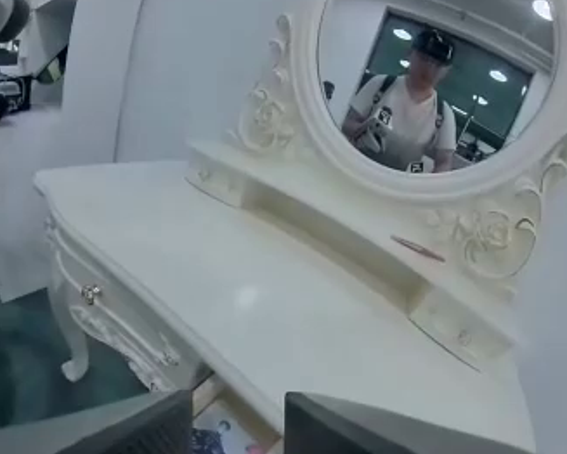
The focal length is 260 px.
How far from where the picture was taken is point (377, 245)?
1.372 ft

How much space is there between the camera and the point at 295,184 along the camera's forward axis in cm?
51.4

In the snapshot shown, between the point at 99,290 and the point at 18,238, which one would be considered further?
the point at 18,238

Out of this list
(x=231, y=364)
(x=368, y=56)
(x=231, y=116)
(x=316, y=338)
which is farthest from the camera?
(x=231, y=116)

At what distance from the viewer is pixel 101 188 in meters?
0.417

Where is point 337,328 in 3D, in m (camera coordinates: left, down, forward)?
(-0.072, 0.128, 0.321)

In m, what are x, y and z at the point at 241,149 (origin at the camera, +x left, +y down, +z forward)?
(0.098, -0.190, 0.630)

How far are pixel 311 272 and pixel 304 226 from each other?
0.166 m

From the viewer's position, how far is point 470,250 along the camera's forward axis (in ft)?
1.452

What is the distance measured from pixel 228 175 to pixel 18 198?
863 mm

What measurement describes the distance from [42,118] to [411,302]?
1.291m

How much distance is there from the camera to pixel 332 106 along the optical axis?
1.792ft

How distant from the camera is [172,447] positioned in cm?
7.4

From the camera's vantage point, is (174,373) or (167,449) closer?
(167,449)

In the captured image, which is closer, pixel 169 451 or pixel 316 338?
pixel 169 451

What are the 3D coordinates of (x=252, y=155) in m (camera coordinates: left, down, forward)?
(0.072, -0.173, 0.620)

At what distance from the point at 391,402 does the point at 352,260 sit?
0.312 m

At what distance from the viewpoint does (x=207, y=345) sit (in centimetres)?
22.4

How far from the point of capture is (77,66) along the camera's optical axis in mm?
692

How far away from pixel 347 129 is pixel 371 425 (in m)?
0.552

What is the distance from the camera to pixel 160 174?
57.5cm

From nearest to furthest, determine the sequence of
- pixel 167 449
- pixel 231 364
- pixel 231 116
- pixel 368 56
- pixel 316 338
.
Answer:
pixel 167 449 → pixel 231 364 → pixel 316 338 → pixel 368 56 → pixel 231 116

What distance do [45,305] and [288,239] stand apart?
3.683 ft
